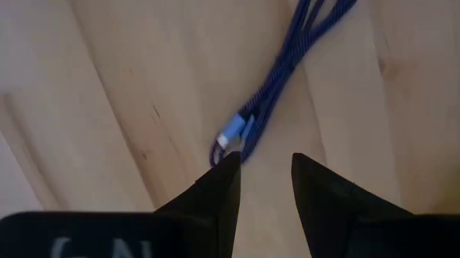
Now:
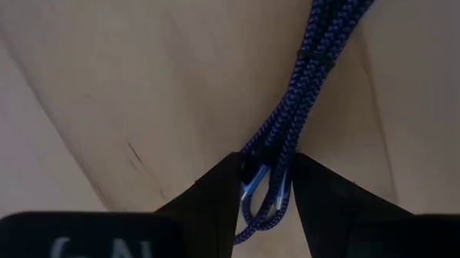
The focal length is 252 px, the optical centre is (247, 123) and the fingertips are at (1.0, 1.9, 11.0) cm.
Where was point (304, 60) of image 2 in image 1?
[278, 63]
